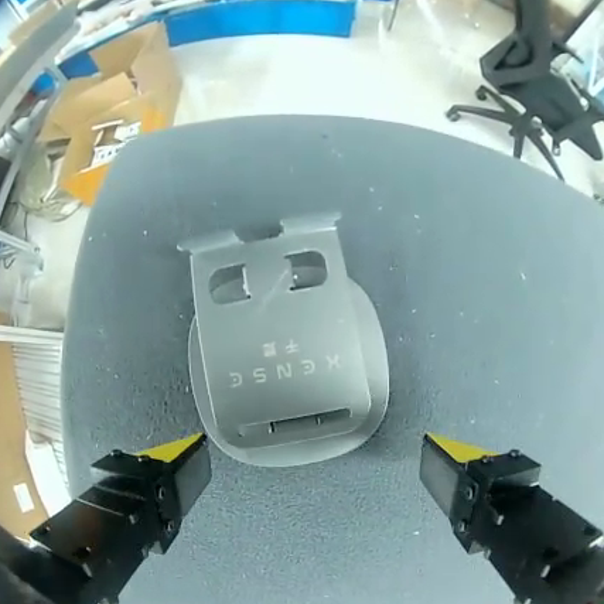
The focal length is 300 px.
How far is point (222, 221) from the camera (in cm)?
13.1
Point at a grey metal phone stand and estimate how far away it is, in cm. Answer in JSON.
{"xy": [285, 358], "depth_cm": 10.7}
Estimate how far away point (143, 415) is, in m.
0.122
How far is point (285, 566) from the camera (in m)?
0.119
